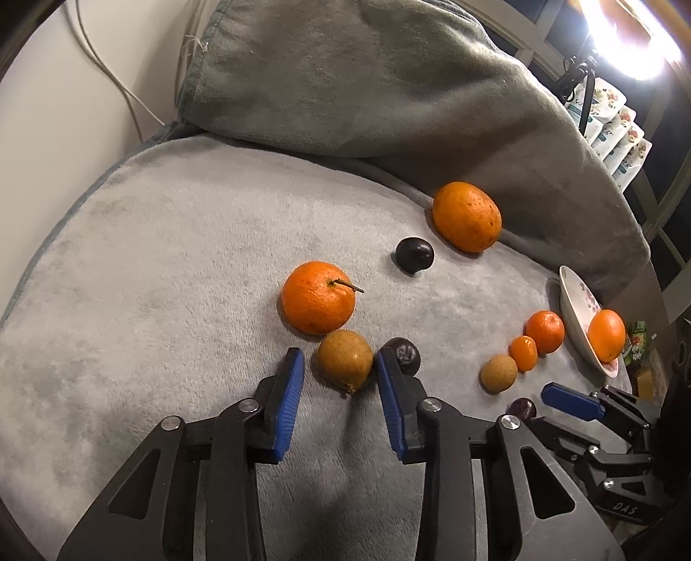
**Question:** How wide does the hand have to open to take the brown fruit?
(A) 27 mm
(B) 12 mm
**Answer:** A

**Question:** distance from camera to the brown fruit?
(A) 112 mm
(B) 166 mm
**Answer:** A

